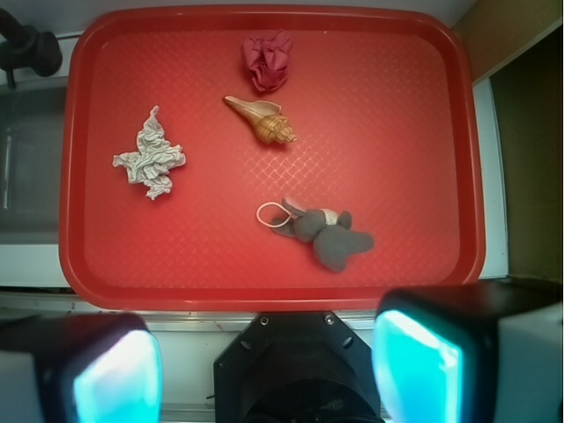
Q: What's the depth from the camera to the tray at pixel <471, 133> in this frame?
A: ~0.266 m
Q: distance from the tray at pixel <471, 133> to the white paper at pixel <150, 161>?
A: ~0.297 m
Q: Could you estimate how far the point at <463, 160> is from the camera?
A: ~0.268 m
